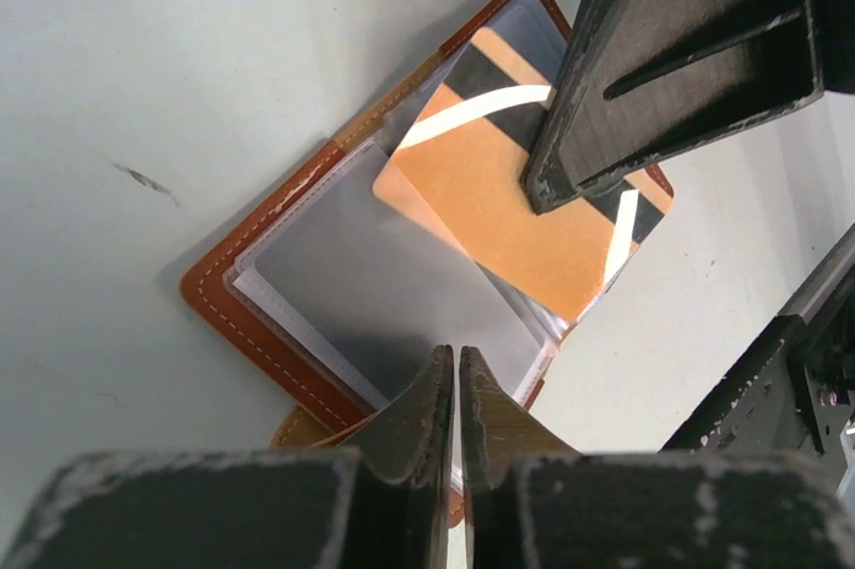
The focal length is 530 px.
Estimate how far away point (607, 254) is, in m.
0.17
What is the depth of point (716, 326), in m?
0.27
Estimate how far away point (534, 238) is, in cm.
16.4
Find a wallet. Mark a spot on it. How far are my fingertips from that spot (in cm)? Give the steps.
Where the fingertips would meet: pixel (455, 359), depth ≈ 14.9 cm
Wallet: pixel (341, 282), depth ≈ 14.3 cm
Forward = object depth − fingertip depth = 14.3 − 14.9 = -0.6 cm
Right of the fingertips ≈ -3.1 cm
Down from the fingertips ≈ -2.2 cm
Total distance = √(forward² + right² + down²) = √((-0.6)² + (-3.1)² + (-2.2)²) = 3.8 cm
